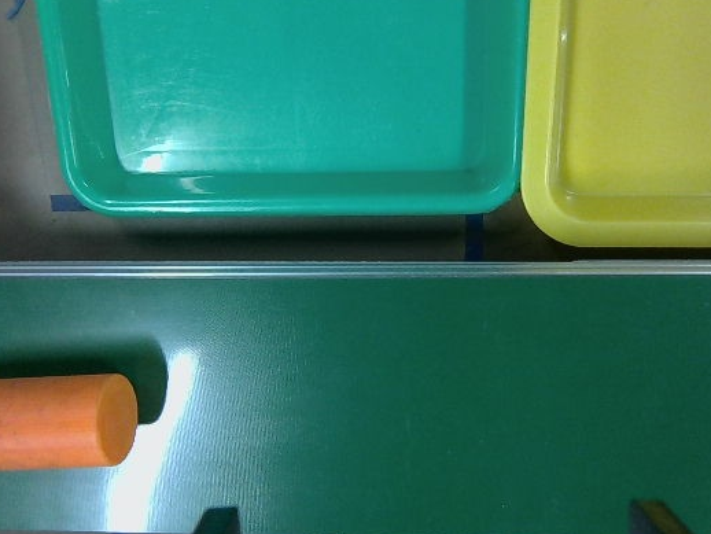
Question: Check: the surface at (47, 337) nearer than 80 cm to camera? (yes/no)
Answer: yes

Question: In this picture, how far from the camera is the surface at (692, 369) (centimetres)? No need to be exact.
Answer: It's roughly 31 cm from the lens.

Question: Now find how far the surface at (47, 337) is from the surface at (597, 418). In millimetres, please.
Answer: Just about 284 mm.

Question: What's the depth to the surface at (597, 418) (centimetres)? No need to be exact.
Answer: Somewhere near 32 cm.

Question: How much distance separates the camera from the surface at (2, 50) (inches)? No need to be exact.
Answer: It's about 14 in away.

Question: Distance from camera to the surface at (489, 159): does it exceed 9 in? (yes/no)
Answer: yes

